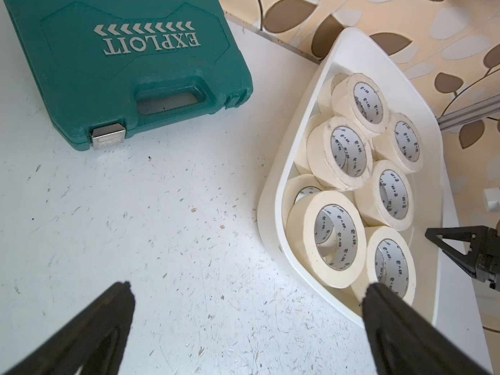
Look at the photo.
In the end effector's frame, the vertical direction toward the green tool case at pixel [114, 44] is up.
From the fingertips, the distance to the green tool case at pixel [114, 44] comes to 28.3 cm.
